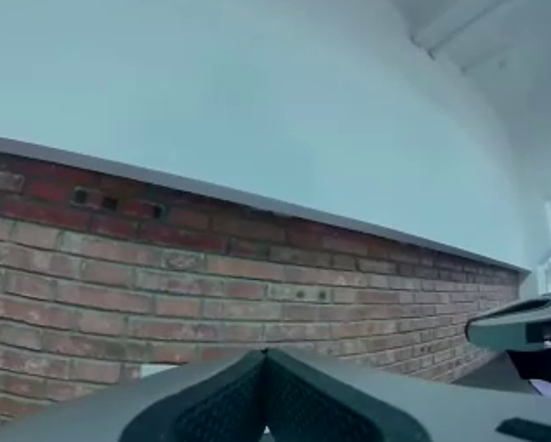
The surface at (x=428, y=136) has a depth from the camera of 1.196 m.
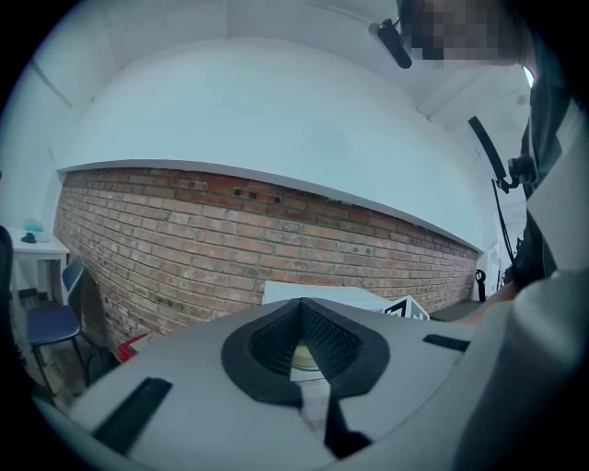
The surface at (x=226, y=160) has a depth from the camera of 0.484 m.
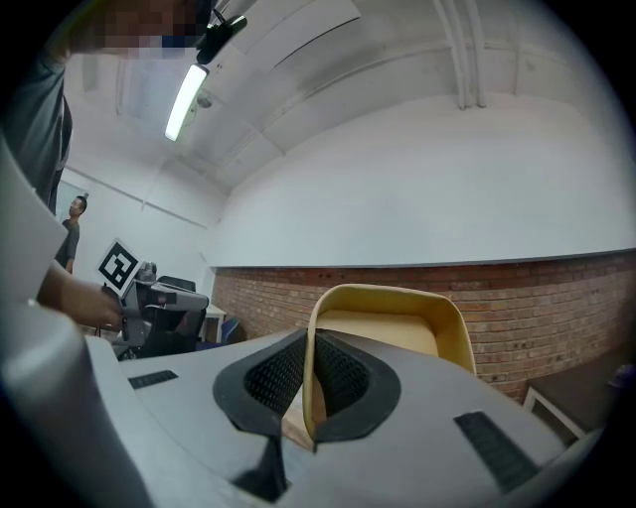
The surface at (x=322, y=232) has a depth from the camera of 1.136 m.
